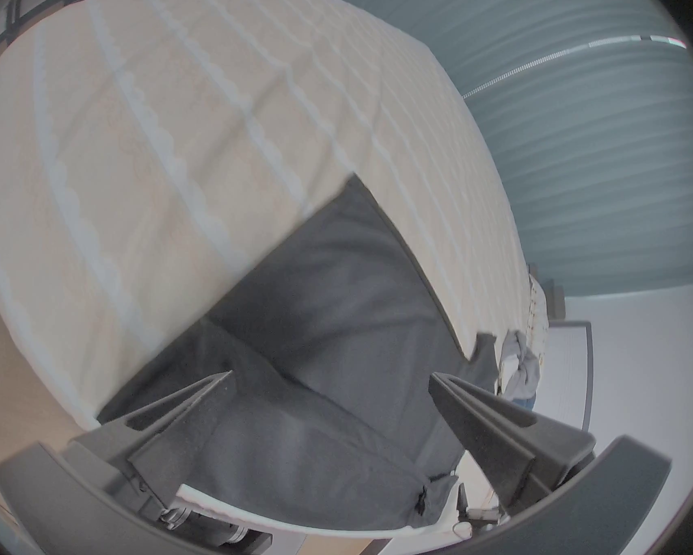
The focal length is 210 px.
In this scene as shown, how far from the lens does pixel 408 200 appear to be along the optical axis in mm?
280

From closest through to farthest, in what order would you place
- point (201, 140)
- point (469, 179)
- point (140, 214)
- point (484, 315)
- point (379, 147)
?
point (140, 214), point (201, 140), point (379, 147), point (484, 315), point (469, 179)

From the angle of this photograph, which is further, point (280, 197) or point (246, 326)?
point (280, 197)

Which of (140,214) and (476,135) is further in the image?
(476,135)

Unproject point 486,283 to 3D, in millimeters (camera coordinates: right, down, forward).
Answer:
(346, 16, 471)

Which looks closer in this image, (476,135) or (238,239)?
(238,239)

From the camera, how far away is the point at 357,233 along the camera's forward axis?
0.205 metres

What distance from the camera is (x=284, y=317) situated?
14.9 cm

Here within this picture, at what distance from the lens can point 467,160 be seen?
1.717ft

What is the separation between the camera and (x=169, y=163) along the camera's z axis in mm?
106

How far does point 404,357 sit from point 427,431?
0.494 feet

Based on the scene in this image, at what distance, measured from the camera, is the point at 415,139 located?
1.071 ft

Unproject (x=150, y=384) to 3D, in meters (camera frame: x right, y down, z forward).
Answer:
(-0.111, 0.062, 0.082)

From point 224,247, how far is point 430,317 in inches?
10.16

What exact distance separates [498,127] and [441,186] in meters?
1.264

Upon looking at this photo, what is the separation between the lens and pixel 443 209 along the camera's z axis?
0.351m

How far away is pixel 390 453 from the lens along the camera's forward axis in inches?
8.18

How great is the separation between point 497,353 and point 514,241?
69.0 cm

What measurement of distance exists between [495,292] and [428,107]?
1.706 ft

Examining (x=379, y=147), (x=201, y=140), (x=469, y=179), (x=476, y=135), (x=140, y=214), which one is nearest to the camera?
(x=140, y=214)

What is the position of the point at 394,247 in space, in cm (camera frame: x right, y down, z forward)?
(5.5, -3.4, 23.9)

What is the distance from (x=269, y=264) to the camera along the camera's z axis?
148 millimetres

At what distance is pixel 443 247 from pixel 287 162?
10.73 inches
